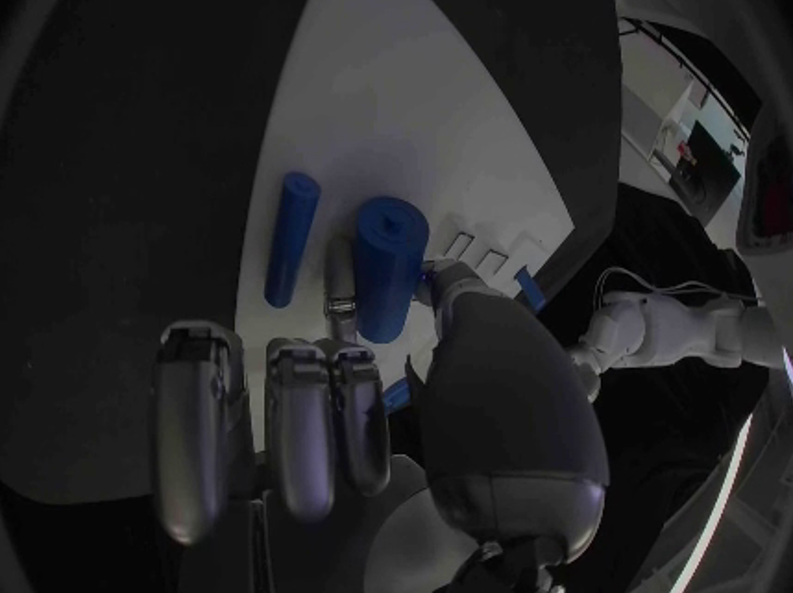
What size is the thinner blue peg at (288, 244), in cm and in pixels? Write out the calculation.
Real size ≈ 5.1 cm
Opposite edges: (274, 307), (304, 176)
Apparent size = √((304 - 274)² + (307 - 176)²) = 134 px
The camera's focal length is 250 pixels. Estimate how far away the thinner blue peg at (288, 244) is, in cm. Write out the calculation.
Depth = focal length · real size / apparent size = 250 · 5.1 / 134 = 9.5 cm
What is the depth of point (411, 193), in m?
0.12
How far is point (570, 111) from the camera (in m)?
0.12
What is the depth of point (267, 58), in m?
0.06
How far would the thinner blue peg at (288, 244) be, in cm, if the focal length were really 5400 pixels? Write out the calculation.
Depth = focal length · real size / apparent size = 5400 · 5.1 / 134 = 205.5 cm
